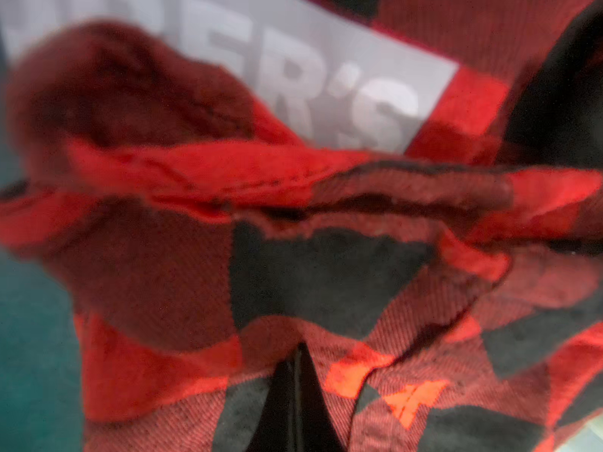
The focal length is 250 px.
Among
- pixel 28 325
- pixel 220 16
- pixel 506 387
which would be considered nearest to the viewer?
pixel 220 16

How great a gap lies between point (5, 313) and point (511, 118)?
0.522 ft

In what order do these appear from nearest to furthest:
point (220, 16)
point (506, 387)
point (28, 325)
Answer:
point (220, 16) < point (28, 325) < point (506, 387)

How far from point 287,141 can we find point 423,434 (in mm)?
125

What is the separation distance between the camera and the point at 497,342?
3.72 inches

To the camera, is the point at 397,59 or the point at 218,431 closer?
the point at 397,59

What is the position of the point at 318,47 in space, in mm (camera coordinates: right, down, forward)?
(4, -40, 61)

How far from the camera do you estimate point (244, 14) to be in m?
0.054

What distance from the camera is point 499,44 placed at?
0.068m

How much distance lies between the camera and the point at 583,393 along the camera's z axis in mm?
108

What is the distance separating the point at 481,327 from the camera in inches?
3.58

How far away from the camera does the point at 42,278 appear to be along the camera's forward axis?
0.070 meters

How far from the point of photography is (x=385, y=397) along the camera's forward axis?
100 millimetres

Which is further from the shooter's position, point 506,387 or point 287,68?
point 506,387

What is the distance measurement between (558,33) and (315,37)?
0.214 feet

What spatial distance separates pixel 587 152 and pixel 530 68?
0.092 feet

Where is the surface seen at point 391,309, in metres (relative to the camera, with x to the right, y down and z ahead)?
(0.030, 0.026, 0.086)

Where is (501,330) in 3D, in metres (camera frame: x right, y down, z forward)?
(0.071, 0.035, 0.094)

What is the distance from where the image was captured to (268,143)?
7.1 cm

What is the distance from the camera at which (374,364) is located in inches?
3.66

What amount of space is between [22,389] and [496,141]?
0.575 ft
